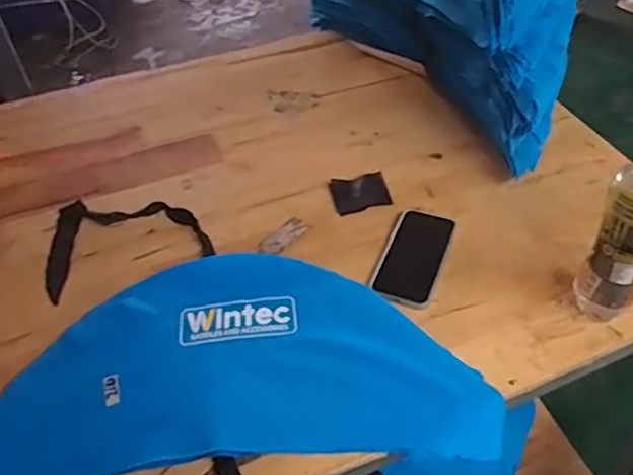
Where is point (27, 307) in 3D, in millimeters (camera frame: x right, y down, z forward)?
(-330, 78, 732)

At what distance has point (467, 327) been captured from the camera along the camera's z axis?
66.6 centimetres

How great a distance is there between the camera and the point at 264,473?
0.582 m

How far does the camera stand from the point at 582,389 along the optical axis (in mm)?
1420

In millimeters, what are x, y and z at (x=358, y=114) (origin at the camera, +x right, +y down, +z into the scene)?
(67, -197, 954)

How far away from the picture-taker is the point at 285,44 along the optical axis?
3.836 feet

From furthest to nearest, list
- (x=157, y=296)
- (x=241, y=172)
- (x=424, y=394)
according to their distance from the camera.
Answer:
(x=241, y=172) > (x=157, y=296) > (x=424, y=394)

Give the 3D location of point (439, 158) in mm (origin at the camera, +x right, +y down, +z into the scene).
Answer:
(181, -115, 875)

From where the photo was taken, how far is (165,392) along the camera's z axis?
644 mm

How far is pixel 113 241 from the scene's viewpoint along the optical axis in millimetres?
802

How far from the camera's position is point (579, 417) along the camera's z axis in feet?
4.645

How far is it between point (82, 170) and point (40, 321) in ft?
0.861

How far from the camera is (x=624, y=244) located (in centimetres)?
57.7

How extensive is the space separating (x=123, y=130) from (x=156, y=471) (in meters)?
0.557

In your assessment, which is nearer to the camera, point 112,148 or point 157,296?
point 157,296

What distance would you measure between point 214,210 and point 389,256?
0.248 m

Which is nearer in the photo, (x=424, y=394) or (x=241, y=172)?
(x=424, y=394)

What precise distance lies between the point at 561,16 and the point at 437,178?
0.271m

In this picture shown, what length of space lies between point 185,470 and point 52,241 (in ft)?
1.242

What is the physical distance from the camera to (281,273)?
724 mm

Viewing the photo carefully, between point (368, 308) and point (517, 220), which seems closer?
point (368, 308)

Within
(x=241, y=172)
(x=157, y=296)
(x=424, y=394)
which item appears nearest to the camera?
(x=424, y=394)

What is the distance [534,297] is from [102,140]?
2.187 feet
